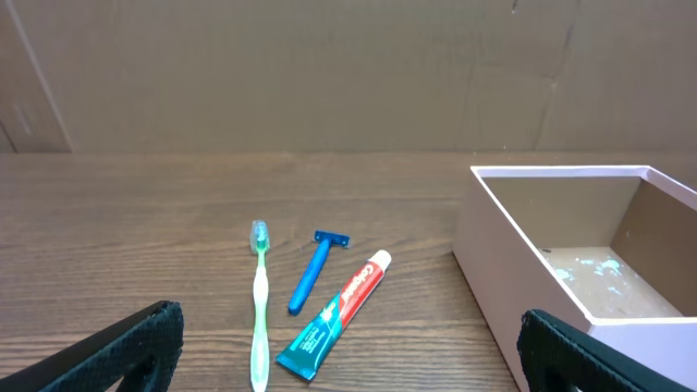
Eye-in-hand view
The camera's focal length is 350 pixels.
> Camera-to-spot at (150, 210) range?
The camera is 44.6 centimetres from the spot at (150, 210).
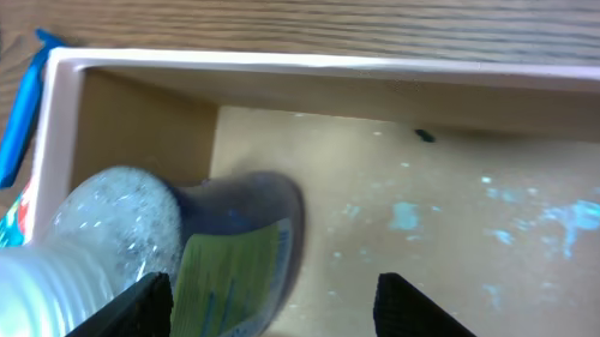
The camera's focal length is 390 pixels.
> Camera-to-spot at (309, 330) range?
The camera is 19.1 centimetres from the spot at (309, 330).
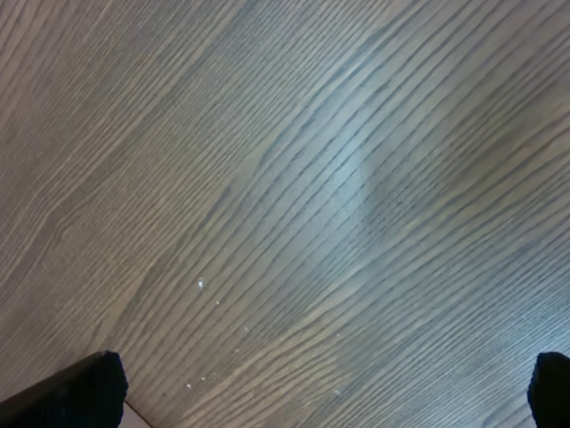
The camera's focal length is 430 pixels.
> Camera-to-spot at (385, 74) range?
The camera is 30.6 centimetres from the spot at (385, 74).
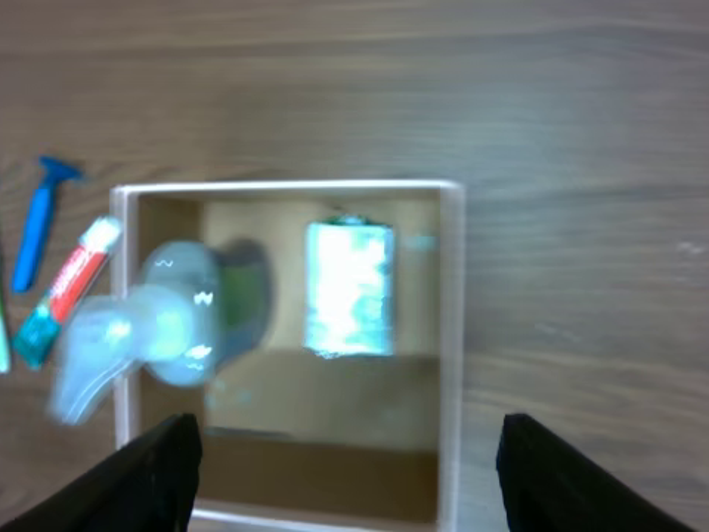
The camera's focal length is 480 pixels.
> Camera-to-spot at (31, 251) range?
The camera is 38.0 centimetres from the spot at (31, 251).
